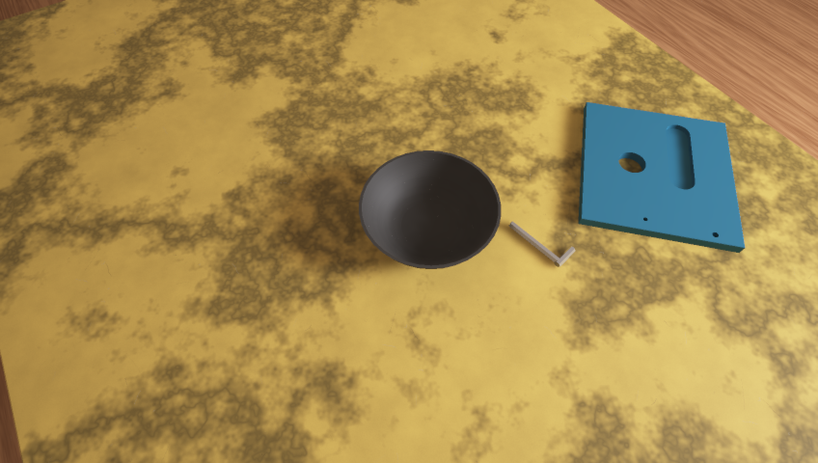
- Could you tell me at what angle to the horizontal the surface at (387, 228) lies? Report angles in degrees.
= 38
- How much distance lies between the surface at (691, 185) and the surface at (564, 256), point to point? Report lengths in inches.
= 7.3
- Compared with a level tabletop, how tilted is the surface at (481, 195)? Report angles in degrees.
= 57
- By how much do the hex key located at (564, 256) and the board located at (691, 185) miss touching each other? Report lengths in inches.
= 1.4
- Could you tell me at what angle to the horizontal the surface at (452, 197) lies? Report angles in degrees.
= 36
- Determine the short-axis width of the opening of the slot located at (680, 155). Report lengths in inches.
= 1.1
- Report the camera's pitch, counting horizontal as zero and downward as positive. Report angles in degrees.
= 59
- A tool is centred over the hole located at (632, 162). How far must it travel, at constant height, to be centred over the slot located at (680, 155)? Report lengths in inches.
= 2.3
